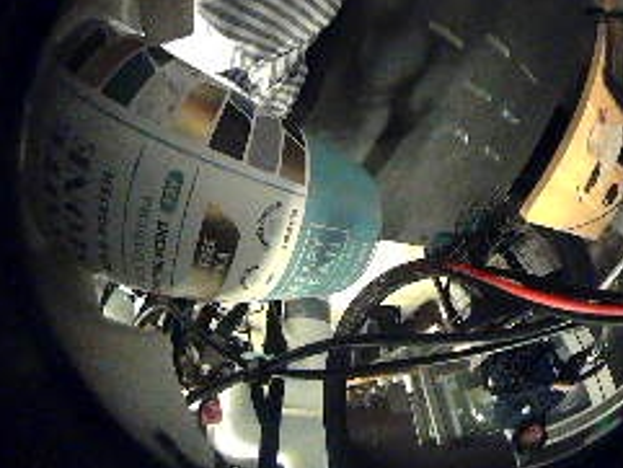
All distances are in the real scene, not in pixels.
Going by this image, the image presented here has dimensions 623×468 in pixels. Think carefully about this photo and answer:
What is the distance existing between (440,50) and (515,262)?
1750mm

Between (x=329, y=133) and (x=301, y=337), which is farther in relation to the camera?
(x=301, y=337)

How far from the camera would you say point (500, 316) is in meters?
0.54

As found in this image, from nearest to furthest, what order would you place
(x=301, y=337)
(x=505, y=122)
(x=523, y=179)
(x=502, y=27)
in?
(x=502, y=27), (x=505, y=122), (x=301, y=337), (x=523, y=179)

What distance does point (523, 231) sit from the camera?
47.31 inches

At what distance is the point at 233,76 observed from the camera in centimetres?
15.0

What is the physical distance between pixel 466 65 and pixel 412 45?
0.08 m

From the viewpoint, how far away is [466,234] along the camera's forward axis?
1.026ft

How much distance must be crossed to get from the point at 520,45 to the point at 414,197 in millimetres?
292

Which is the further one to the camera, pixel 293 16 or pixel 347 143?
pixel 347 143

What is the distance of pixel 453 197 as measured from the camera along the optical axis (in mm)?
257

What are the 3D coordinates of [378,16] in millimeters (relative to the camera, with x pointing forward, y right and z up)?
(112, 53, 223)

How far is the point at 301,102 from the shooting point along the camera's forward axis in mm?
197

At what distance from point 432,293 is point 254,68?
99.51 inches

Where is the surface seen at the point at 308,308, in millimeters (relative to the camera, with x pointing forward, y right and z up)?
(386, -10, -144)

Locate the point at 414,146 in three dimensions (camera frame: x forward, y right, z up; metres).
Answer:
(0.210, 0.132, 0.111)

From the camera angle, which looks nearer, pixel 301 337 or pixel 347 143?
pixel 347 143

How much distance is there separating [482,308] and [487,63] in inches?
34.17

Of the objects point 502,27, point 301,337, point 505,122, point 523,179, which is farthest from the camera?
point 523,179

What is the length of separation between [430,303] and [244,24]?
280.2 cm

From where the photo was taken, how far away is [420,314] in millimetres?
2361

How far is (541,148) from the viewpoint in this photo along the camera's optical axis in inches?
14.23

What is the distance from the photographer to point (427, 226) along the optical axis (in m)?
0.30
